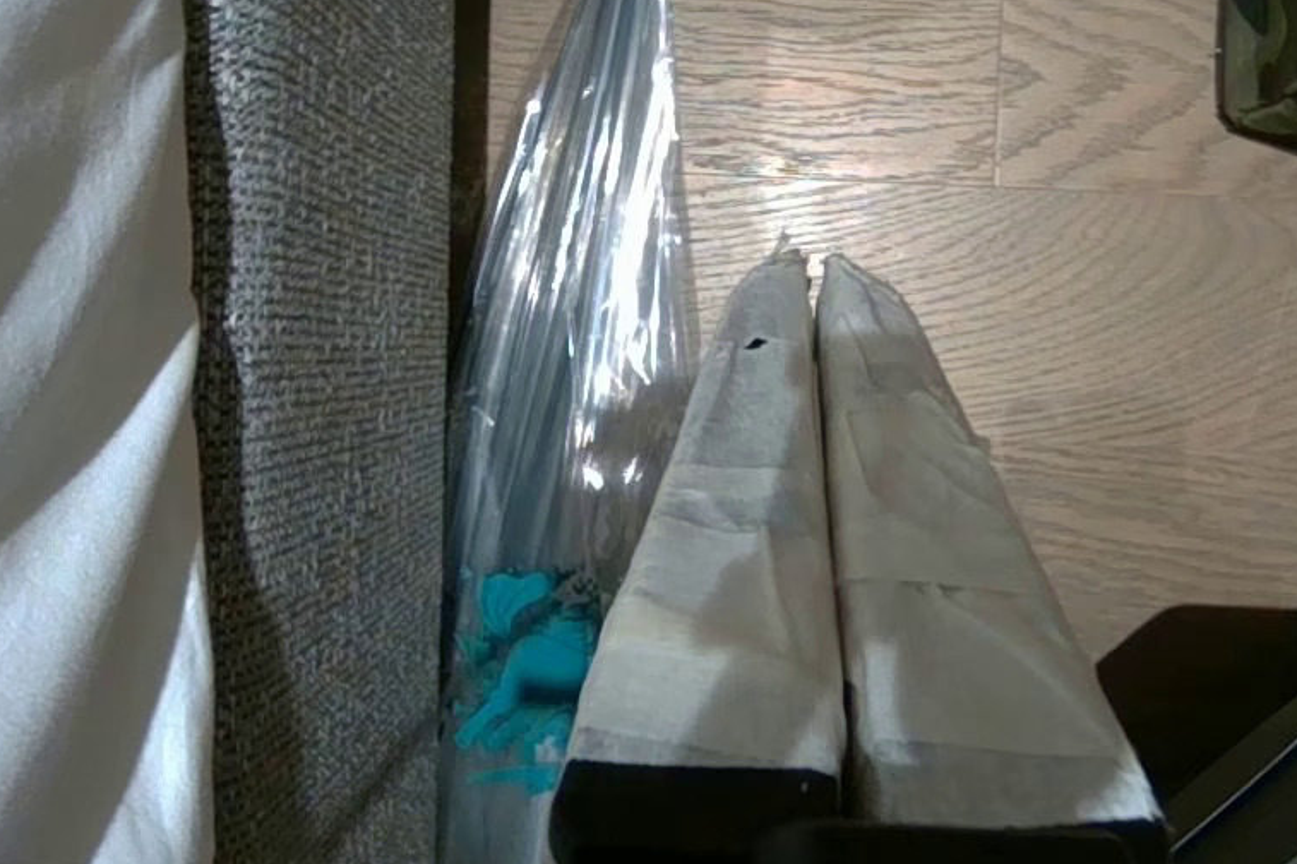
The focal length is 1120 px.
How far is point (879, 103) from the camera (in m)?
0.584
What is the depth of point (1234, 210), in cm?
57.9
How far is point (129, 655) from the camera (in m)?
0.229
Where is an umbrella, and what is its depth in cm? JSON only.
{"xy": [576, 348], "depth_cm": 53.3}
